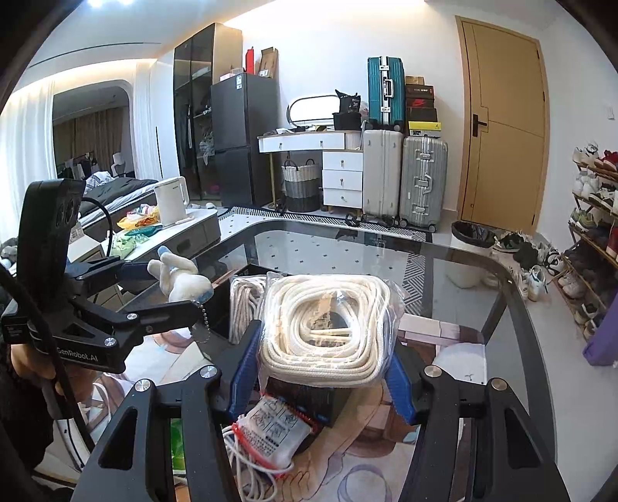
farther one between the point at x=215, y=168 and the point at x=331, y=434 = point at x=215, y=168
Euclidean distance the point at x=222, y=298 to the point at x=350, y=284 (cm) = 20
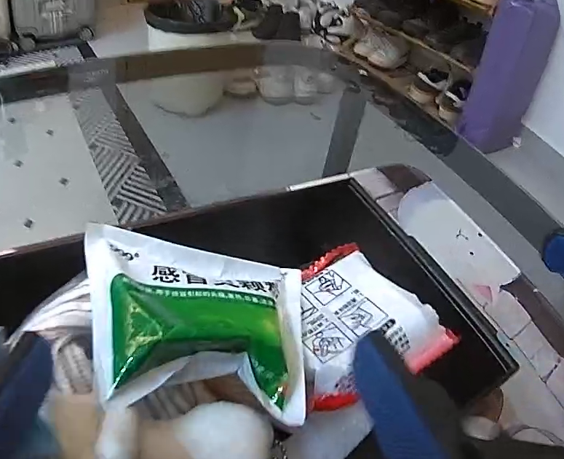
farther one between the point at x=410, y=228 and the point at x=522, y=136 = point at x=522, y=136
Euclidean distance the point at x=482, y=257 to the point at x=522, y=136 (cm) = 135
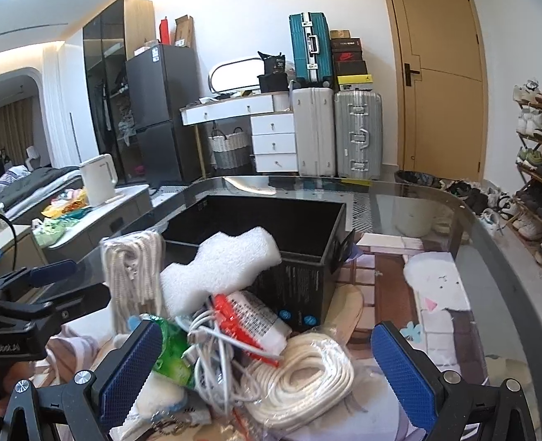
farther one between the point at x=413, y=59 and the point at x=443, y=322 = point at x=413, y=59
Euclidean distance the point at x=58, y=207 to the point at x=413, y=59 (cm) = 288
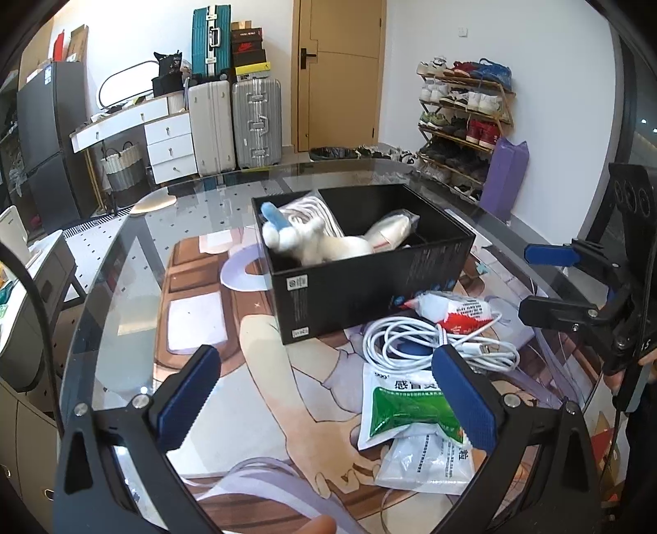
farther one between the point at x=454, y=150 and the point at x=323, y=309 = point at x=454, y=150
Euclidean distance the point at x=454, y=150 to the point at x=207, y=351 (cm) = 181
